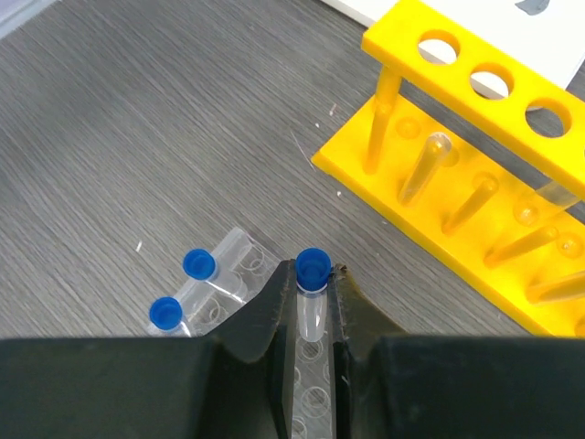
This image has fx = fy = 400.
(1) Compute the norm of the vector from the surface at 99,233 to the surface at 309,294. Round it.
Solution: ~19 centimeters.
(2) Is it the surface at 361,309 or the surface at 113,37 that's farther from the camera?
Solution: The surface at 113,37.
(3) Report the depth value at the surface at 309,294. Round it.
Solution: ~14 centimeters.
